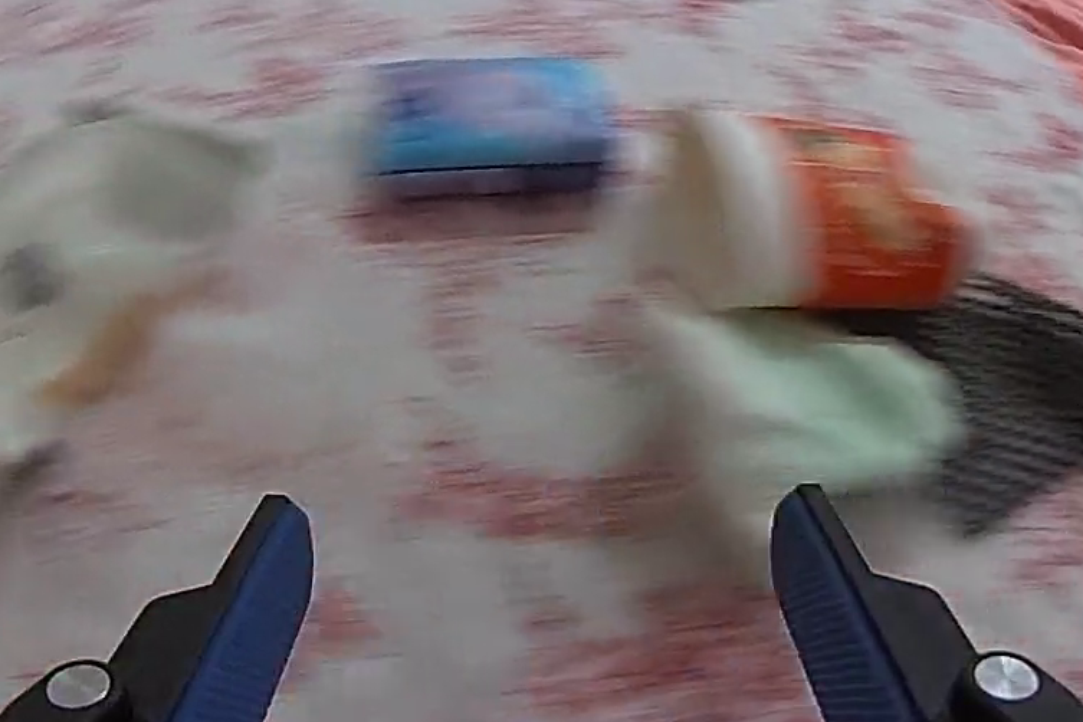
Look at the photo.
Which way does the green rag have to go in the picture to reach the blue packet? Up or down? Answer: up
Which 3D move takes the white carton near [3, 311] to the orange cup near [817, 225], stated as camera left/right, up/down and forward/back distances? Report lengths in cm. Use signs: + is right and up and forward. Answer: (+19.7, +2.1, +2.0)
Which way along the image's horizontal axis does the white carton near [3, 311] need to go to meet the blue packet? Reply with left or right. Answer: right
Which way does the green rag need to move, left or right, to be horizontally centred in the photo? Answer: left
